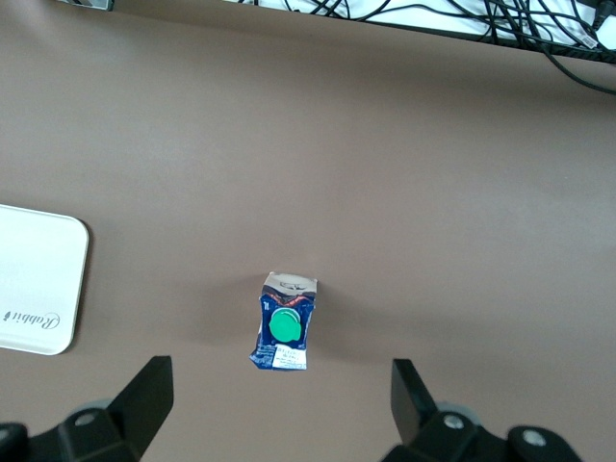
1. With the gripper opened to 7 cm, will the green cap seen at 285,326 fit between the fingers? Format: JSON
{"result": true}
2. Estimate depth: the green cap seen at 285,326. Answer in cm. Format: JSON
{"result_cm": 40.0}
